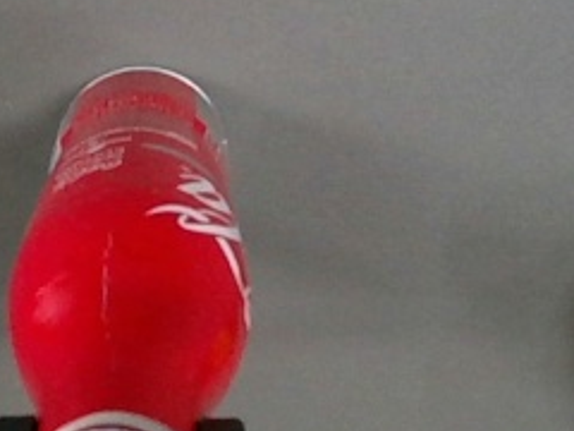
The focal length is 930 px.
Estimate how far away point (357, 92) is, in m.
0.287
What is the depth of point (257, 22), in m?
0.279
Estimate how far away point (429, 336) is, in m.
0.317
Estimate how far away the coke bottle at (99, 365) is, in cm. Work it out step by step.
True size ≈ 4.0 cm
Opposite edges: (19, 368), (239, 360)
Size in the image = sqrt((239 - 19)^2 + (368 - 360)^2) = 220 px
Depth = focal length * true size / size in the image = 930 * 4.0 / 220 = 16.9 cm
